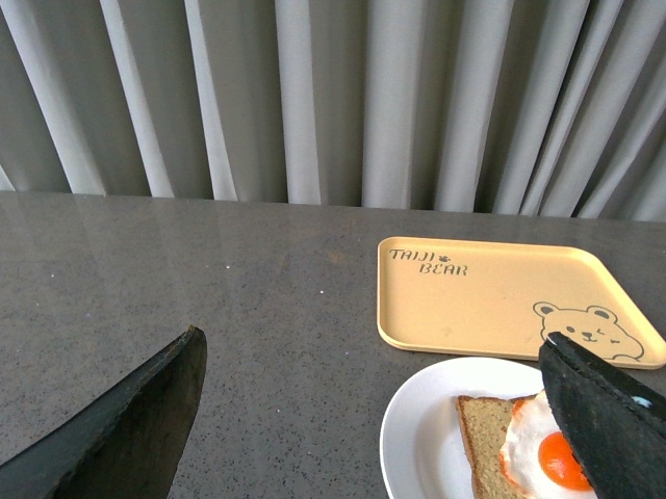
(1) Which one is deeper in the image, the spot at x=172, y=55 or the spot at x=439, y=448?
Solution: spot at x=172, y=55
(2) Which one is deeper in the image, the spot at x=470, y=146 or the spot at x=223, y=319?
Solution: spot at x=470, y=146
(3) Which one is deeper in the image, the spot at x=415, y=212 or the spot at x=355, y=303?
Solution: spot at x=415, y=212
(4) Guess how far the spot at x=56, y=148 is from the lens. I need it in centimetres. Just the number.
Solution: 74
